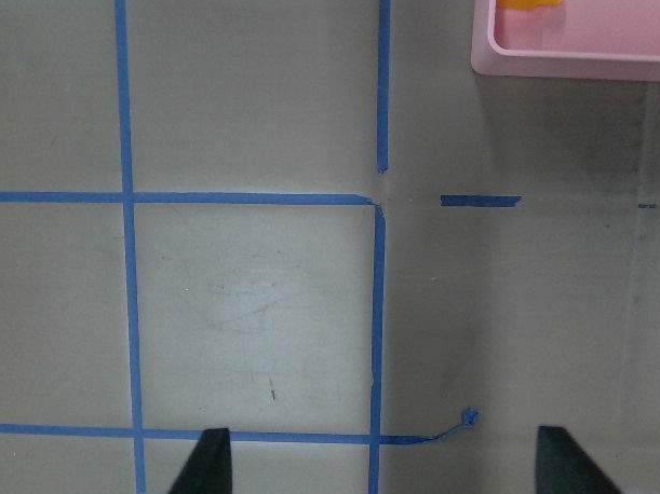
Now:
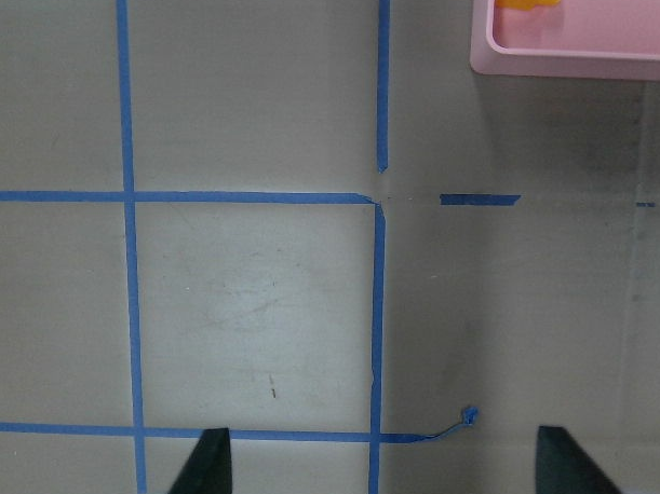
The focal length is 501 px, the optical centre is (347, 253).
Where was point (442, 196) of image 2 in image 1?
[442, 198]
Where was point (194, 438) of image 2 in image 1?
[194, 439]
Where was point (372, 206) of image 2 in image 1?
[372, 207]
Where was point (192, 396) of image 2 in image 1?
[192, 398]
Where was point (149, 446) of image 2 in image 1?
[148, 447]
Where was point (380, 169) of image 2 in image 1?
[380, 171]
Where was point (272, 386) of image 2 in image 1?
[272, 388]
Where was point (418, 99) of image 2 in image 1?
[419, 100]
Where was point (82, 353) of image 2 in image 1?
[81, 354]
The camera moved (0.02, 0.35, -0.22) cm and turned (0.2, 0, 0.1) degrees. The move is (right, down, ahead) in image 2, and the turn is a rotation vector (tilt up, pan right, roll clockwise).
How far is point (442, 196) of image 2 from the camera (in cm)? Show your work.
Match in image 1: (442, 198)
Lens distortion: small
Without the rotation = (442, 198) rotated by (-0.2, 0, -0.1) degrees = (442, 200)
Parallax in y = 200 - 196 = 4 px, too small to triangulate
Depth ≈ 47.0 cm
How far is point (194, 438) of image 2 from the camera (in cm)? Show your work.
Match in image 1: (194, 439)
Lens distortion: small
Without the rotation = (194, 439) rotated by (-0.2, 0, -0.1) degrees = (194, 441)
Parallax in y = 441 - 438 = 3 px, too small to triangulate
Depth ≈ 51.0 cm
